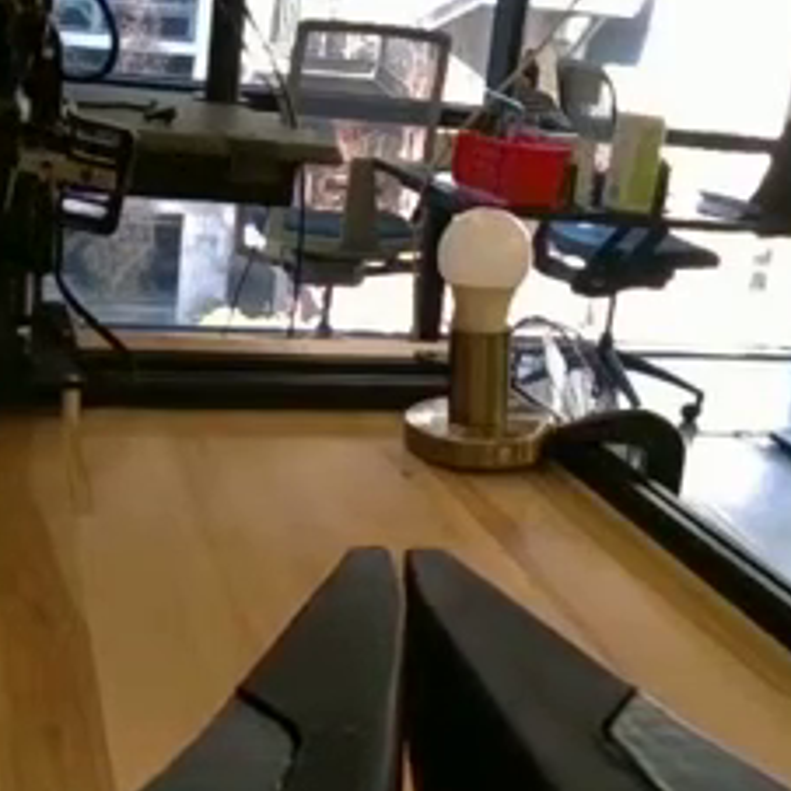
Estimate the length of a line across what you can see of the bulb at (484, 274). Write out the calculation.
Actual span ≈ 7.7 cm
Opposite edges: (484, 208), (484, 330)
Apparent span = 330 - 208 = 122 px
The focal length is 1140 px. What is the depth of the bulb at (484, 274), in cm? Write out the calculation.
Depth = focal length · actual span / apparent span = 1140 · 7.7 / 122 = 72.0 cm
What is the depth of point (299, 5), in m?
3.51
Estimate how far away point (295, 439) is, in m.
0.73
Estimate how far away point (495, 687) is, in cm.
7.5
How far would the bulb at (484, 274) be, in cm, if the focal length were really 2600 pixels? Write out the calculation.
Depth = focal length · actual span / apparent span = 2600 · 7.7 / 122 = 164.1 cm
